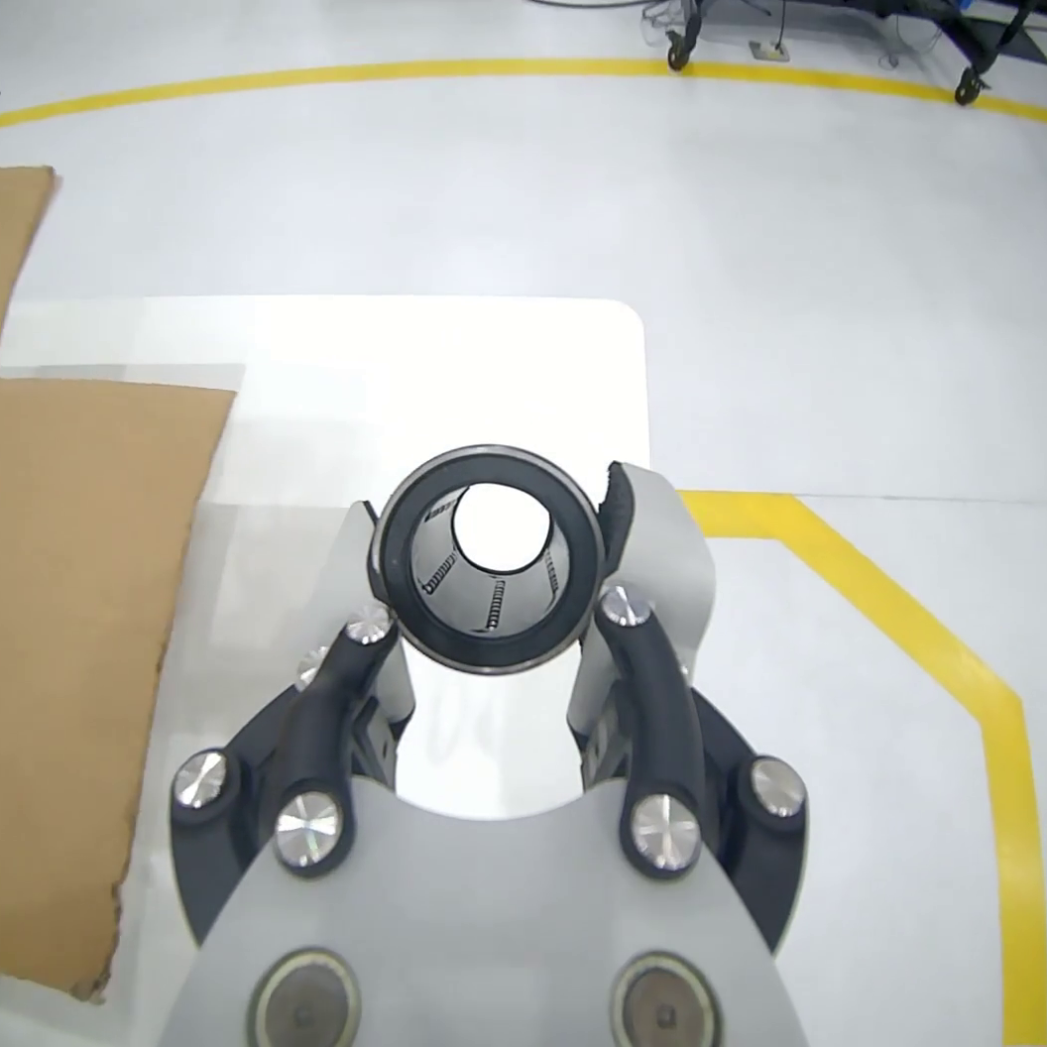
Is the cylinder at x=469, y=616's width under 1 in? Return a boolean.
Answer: False
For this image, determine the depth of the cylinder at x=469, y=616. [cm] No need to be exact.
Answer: About 11 cm.
